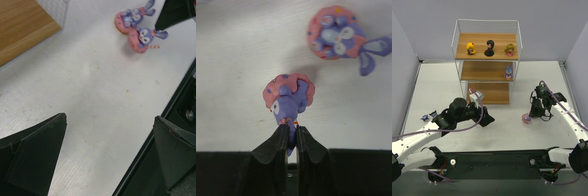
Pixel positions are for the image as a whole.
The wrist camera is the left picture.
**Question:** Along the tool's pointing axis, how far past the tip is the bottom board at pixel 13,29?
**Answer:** 197mm.

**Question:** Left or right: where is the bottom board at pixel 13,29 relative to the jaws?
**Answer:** Left.

